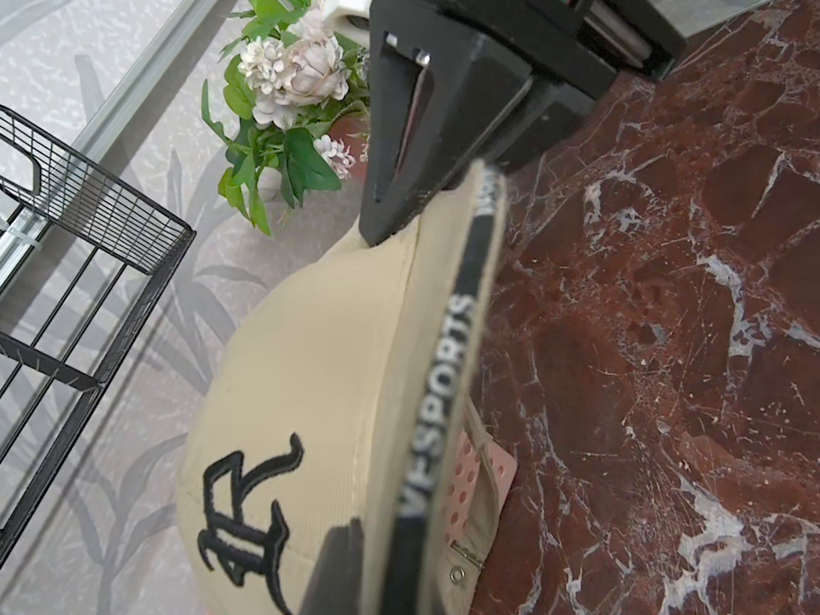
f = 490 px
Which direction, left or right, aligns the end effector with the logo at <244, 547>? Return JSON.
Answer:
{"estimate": "left"}
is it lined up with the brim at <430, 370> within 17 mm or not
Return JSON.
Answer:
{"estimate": false}
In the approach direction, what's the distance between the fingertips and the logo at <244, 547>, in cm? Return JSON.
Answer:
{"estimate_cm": 2.5}
